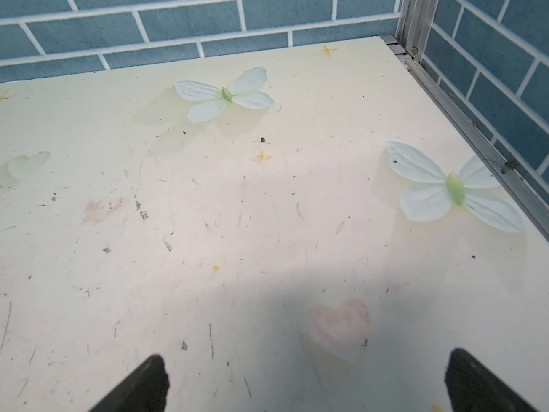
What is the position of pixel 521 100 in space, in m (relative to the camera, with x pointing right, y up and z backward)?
(0.245, 0.098, -0.256)

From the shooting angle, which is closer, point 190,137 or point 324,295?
point 324,295

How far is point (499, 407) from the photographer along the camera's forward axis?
0.211 feet

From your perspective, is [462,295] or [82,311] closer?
[462,295]

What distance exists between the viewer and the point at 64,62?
39.7cm

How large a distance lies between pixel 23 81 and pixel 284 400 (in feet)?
1.489

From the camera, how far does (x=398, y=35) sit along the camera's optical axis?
0.395m

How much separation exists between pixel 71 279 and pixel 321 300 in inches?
6.48

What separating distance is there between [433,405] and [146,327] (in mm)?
161

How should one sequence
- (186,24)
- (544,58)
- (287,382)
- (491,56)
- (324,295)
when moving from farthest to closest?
1. (186,24)
2. (491,56)
3. (544,58)
4. (324,295)
5. (287,382)

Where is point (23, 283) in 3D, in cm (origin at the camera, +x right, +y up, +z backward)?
(-16.3, -4.7, -20.4)

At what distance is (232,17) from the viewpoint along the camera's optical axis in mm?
370

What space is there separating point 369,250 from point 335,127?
128mm

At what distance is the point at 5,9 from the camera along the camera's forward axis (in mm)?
355

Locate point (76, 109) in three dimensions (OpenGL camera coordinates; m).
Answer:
(-0.211, 0.098, -0.329)

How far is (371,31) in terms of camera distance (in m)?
0.394

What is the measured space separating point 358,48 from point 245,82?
0.166m

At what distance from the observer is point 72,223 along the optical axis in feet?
0.758

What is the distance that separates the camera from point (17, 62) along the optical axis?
1.294ft

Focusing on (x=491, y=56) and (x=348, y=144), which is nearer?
(x=348, y=144)

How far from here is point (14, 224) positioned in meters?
0.237

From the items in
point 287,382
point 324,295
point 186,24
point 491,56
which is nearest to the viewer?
point 287,382

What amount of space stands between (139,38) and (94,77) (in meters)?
0.073
